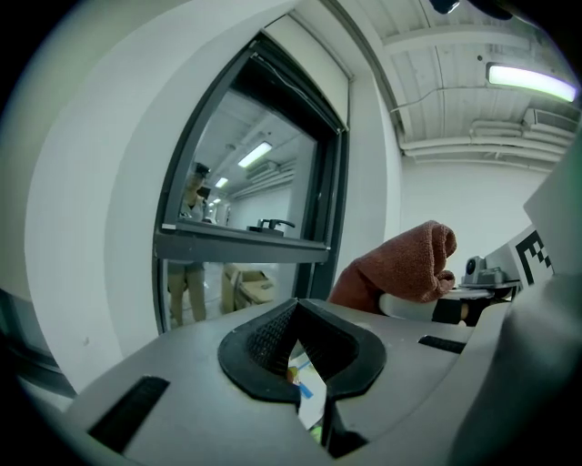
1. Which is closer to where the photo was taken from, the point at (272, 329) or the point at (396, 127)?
The point at (272, 329).
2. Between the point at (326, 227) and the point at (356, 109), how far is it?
891 mm.
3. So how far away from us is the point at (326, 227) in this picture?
741 mm.
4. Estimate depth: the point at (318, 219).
781 mm.
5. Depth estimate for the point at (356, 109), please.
736 mm.
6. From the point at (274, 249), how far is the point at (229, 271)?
1467 mm.
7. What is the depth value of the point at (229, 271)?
1682 mm.
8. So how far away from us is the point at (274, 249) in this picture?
523 mm.
